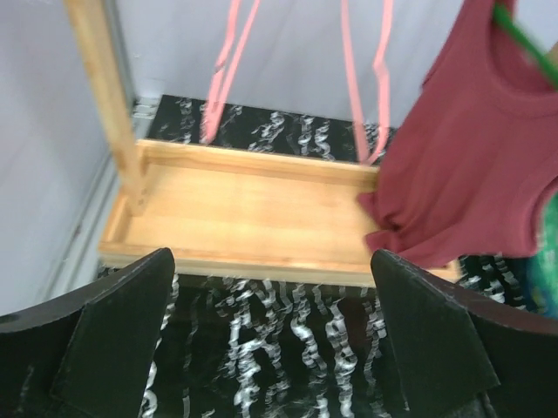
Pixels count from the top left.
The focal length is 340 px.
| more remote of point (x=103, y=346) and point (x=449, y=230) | point (x=449, y=230) |
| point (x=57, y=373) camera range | 6.9 centimetres |
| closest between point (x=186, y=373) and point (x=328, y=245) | point (x=186, y=373) |
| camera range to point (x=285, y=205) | 64.3 centimetres |
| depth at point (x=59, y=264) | 54.5 centimetres |
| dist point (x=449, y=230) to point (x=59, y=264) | 60.1 centimetres |
